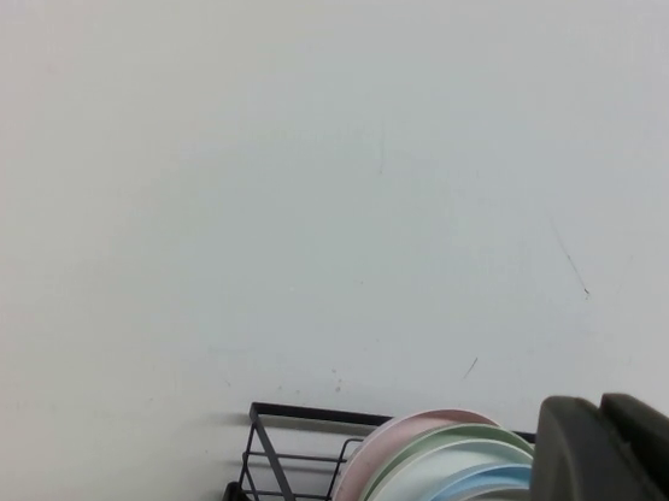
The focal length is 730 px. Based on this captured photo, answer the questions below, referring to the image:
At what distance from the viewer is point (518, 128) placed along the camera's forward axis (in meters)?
0.69

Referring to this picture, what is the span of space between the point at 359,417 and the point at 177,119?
0.35 metres

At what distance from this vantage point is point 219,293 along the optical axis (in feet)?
2.19

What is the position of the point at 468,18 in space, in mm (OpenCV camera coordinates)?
(116, -201, 644)

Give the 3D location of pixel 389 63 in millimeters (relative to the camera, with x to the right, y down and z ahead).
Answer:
(48, -163, 639)

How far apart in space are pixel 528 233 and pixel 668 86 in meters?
0.19

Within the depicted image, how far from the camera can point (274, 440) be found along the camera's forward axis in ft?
2.42

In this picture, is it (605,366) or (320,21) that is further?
(605,366)

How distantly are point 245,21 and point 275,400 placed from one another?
0.36 m

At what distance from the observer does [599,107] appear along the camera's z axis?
0.71 meters

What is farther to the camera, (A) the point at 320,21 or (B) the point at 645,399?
(B) the point at 645,399

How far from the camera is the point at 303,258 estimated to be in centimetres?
67.9

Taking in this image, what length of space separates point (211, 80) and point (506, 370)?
432 millimetres

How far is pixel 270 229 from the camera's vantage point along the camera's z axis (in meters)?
0.66

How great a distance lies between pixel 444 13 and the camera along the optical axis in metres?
0.64

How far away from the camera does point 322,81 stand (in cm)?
63.0

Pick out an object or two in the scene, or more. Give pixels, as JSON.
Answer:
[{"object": "rack", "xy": [279, 453]}]
